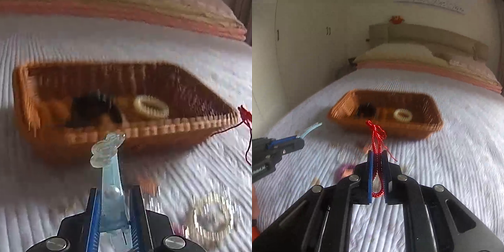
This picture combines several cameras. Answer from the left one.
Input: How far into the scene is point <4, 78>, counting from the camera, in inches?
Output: 17 inches or so.
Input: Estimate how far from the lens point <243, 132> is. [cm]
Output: I'd say 43 centimeters.
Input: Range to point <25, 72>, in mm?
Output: About 334 millimeters.
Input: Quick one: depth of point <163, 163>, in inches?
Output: 12 inches.
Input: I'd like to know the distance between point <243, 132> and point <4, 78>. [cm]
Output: That's roughly 46 centimeters.
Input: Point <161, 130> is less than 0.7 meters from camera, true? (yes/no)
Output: yes
